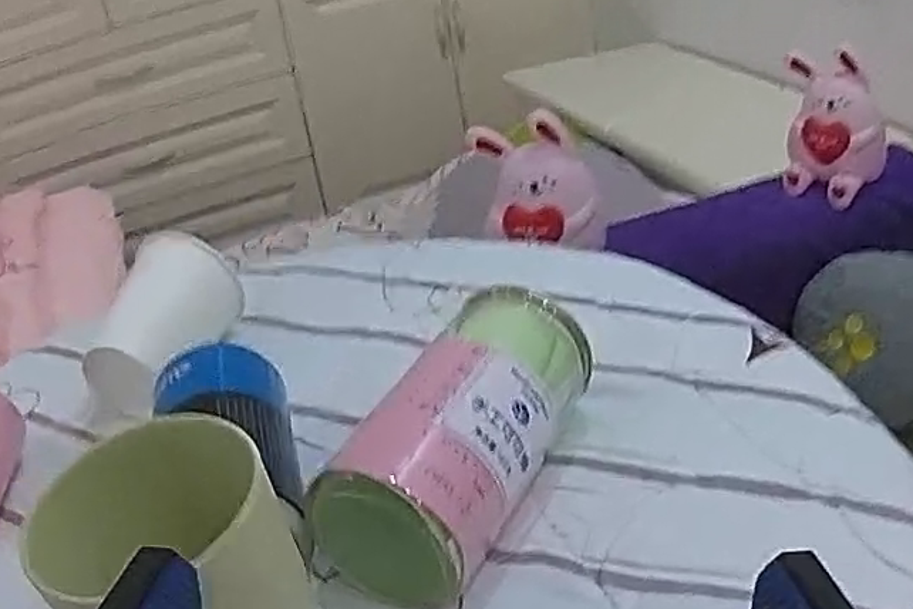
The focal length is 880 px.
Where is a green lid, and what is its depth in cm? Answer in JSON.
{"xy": [373, 532], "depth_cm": 30.3}
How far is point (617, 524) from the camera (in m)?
0.336
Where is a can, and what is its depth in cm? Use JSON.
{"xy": [435, 468], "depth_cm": 29.6}
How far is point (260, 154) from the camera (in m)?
2.032
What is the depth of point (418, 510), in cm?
28.6
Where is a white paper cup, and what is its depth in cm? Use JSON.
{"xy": [184, 295], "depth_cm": 45.9}
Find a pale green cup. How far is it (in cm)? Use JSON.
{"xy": [175, 481], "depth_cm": 27.2}
